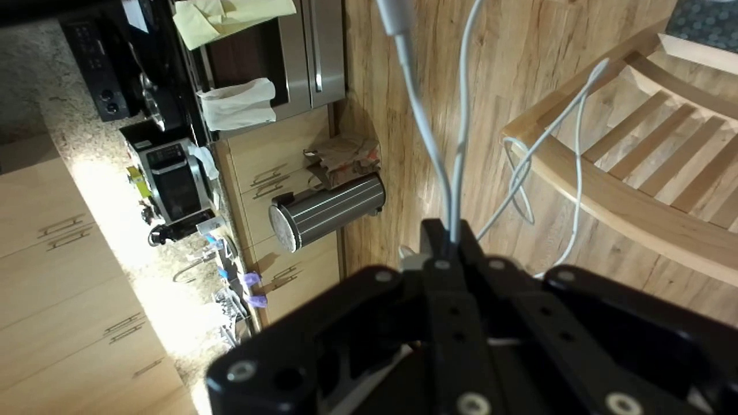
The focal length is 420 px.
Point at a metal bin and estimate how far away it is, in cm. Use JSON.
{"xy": [329, 210], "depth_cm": 242.9}
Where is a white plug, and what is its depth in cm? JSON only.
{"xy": [395, 17], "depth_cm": 14.1}
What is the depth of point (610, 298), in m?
0.111
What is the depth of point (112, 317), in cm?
254.0
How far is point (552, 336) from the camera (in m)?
0.089
